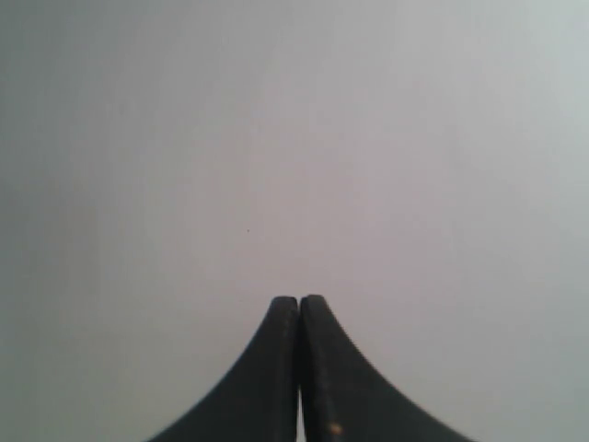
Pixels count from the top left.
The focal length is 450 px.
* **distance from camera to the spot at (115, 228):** 14 in
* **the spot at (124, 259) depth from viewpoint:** 14 in
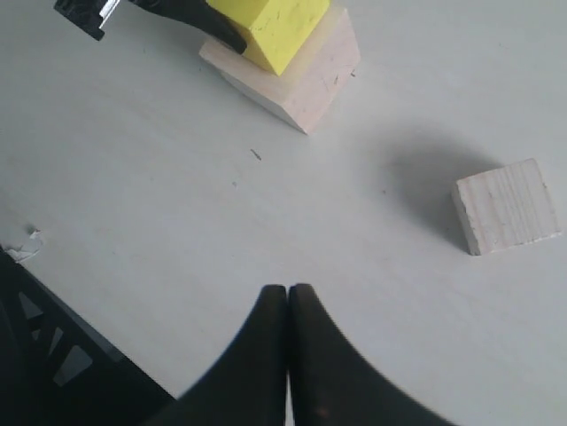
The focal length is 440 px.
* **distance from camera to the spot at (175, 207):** 16 in
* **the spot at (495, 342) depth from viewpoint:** 12 in
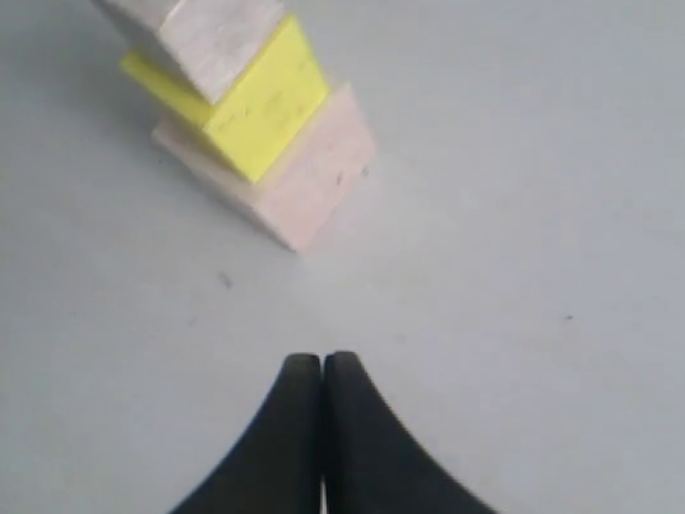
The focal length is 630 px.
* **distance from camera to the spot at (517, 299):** 14 in
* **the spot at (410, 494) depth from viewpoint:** 3 in
